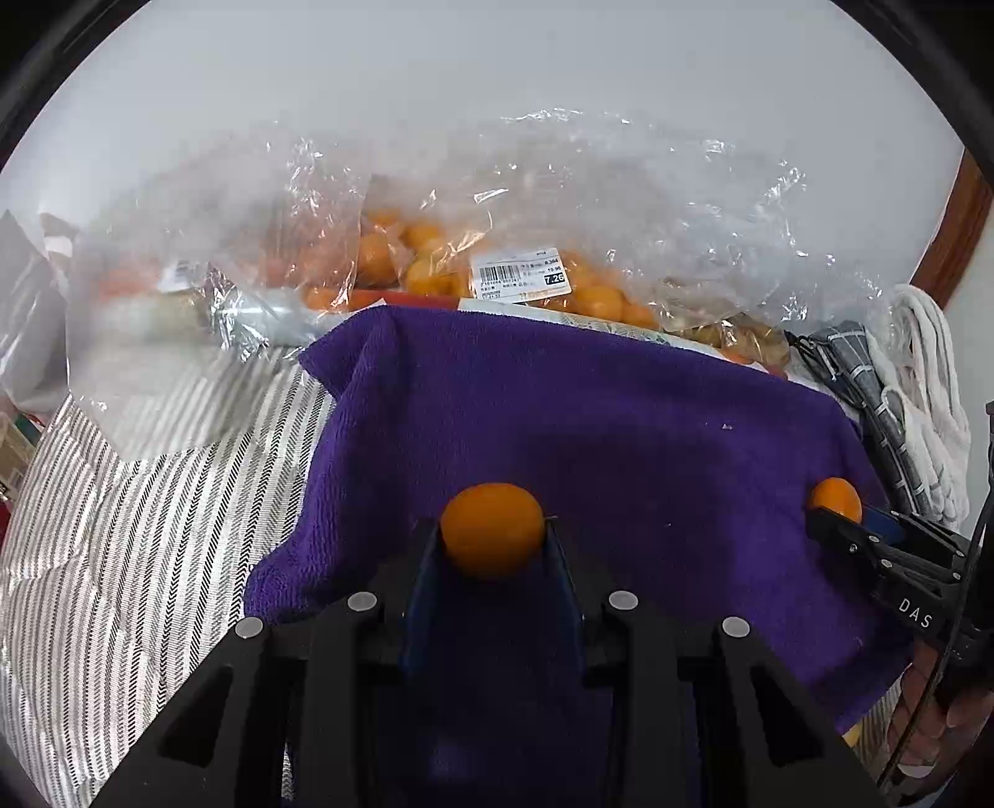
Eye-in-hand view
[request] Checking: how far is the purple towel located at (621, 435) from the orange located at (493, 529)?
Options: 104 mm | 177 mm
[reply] 104 mm
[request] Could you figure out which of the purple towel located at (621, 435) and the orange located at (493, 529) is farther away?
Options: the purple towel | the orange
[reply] the purple towel
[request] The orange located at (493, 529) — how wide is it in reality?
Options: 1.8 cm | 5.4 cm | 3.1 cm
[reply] 3.1 cm
